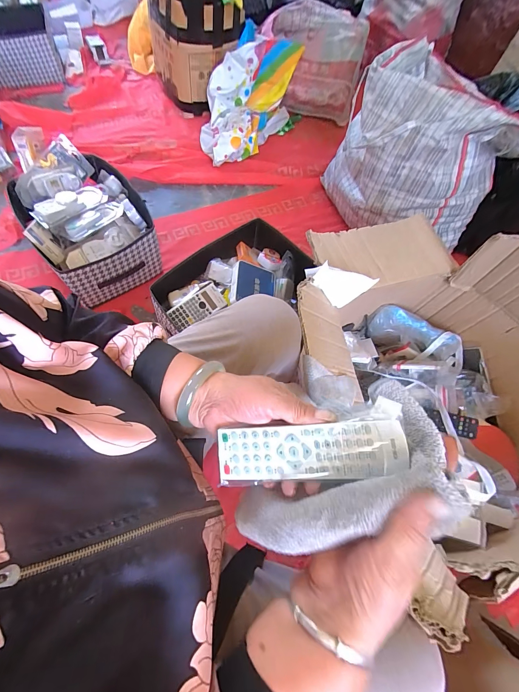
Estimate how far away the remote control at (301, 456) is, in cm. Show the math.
Opposite edges: (218, 459), (408, 446)
Actual size across the line of sight ≈ 16.6 cm
Size in the image = √((408 - 218)² + (459 - 446)²) = 190 px
Focal length ≈ 300 px
Distance = focal length · actual size / size in the image = 300 · 16.6 / 190 = 26.2 cm
